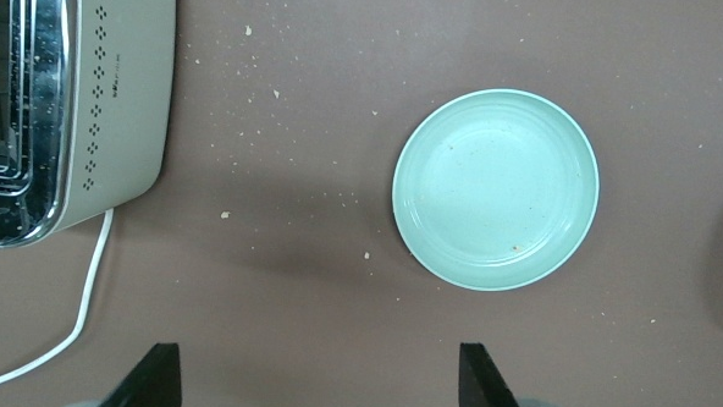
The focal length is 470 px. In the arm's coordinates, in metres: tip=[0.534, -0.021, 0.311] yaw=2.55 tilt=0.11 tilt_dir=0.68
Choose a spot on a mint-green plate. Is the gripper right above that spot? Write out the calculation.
Mint-green plate: pixel (497, 187)
Where the gripper would land: (350, 176)
Gap right in the image ≈ 0.148 m
Gap up in the image ≈ -0.014 m
Image right, in the arm's axes = (cos(yaw), sin(yaw)) = (cos(2.55), sin(2.55)) = (-0.830, 0.558)
Image up, in the arm's axes = (-sin(yaw), cos(yaw)) = (-0.558, -0.830)
Move = gap right · image right + gap up · image up = 0.148 · (-0.830, 0.558) + (-0.014) · (-0.558, -0.830) = (-0.115, 0.094) m
New position = tip + move = (0.534, -0.021) + (-0.115, 0.094) = (0.419, 0.073) m
Distance to move = √((-0.115)² + 0.094²) = 0.149 m
Lined up (within 0.02 m)? 0.149 ≥ 0.02, so no
